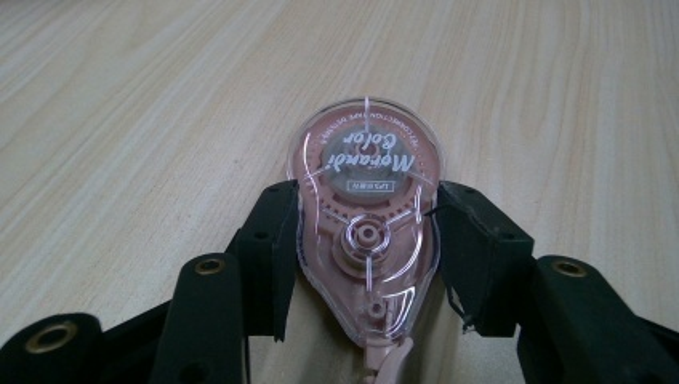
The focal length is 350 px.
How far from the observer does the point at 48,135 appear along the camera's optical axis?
13.6 cm

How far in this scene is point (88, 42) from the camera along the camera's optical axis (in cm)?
16.5

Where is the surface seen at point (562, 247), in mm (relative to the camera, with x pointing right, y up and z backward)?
(74, -18, -115)

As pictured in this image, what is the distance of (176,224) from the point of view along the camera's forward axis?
0.117 meters

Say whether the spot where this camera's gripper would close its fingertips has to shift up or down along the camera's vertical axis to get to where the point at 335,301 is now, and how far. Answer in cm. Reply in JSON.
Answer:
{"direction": "down", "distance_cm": 1.9}

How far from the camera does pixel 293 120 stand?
14.1 centimetres

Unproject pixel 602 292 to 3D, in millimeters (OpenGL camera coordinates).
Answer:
(46, -17, -60)

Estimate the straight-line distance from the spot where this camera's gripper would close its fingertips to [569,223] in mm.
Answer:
70

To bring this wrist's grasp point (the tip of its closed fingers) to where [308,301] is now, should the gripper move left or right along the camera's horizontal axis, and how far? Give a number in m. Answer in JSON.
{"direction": "left", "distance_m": 0.018}

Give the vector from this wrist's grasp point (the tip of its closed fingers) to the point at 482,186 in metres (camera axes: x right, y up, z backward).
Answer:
(0.042, 0.010, -0.013)

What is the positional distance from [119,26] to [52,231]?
11.2cm

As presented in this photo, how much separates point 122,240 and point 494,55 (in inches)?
6.80

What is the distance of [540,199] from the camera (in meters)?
0.124

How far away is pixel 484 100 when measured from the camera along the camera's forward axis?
148mm

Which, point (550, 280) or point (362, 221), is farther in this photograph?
point (362, 221)

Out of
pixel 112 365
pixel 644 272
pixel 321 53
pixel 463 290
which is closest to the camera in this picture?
pixel 112 365

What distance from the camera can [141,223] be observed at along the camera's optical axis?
0.117 meters

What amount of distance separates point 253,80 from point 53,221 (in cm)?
9.1

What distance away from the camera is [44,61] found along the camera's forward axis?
0.158 metres

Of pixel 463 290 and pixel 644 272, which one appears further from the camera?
pixel 644 272

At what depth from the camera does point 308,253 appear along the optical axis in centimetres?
9.0

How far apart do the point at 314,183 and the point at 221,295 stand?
4.3 centimetres

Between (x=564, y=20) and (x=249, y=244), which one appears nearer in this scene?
(x=249, y=244)

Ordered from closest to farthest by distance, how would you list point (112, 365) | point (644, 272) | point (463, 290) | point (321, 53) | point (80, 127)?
point (112, 365) → point (463, 290) → point (644, 272) → point (80, 127) → point (321, 53)

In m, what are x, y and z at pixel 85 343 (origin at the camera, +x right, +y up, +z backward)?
(-0.039, -0.023, -0.053)

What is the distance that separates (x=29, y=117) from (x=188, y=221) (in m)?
0.088

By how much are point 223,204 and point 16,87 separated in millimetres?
114
